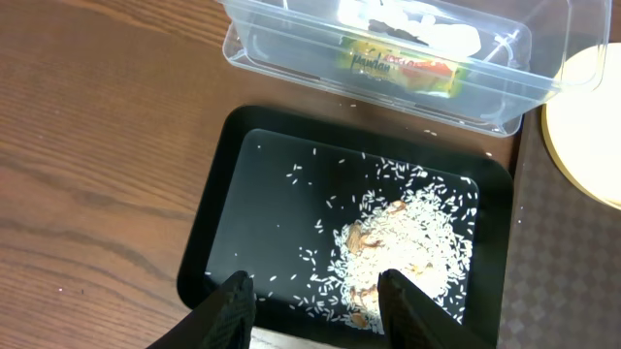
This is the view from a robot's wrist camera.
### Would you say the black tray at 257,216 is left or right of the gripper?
left

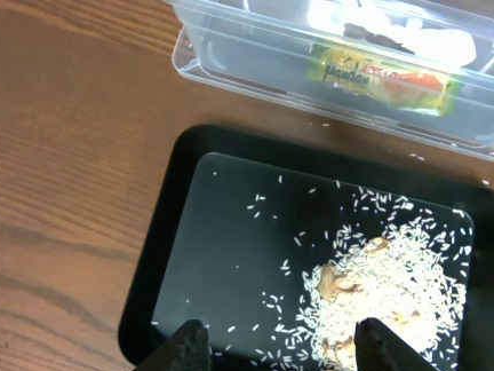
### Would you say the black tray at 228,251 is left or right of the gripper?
left

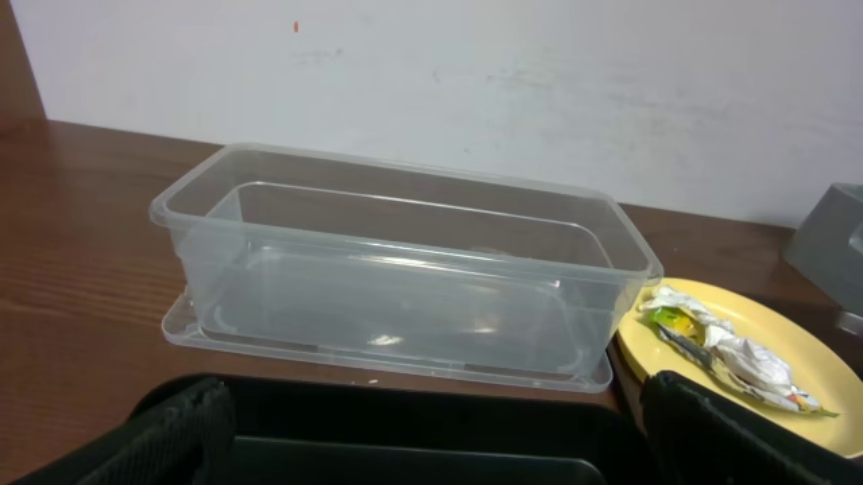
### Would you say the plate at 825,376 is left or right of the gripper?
right

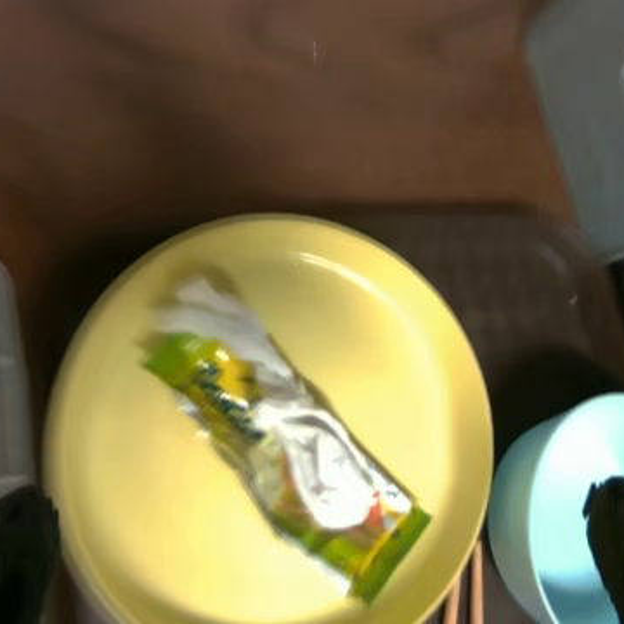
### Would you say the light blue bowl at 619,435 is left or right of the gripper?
right

